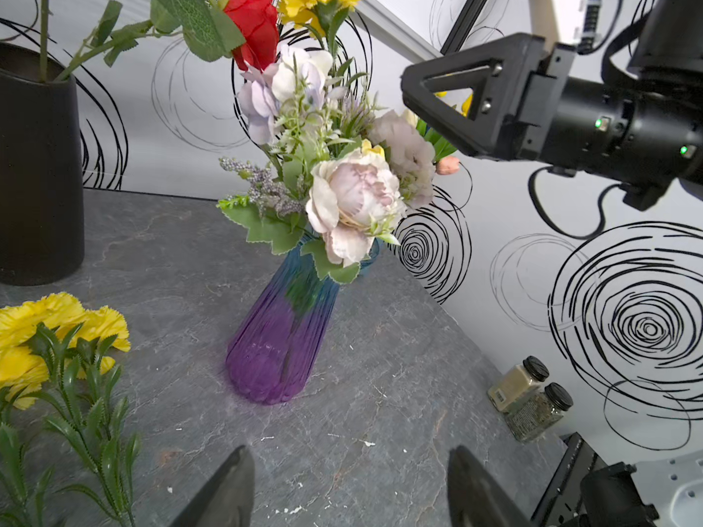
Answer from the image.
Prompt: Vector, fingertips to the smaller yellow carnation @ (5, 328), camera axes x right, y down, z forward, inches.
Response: (-10.3, -0.3, 6.1)

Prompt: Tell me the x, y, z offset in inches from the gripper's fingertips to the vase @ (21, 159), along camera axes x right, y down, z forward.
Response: (-11.8, -5.6, 8.0)

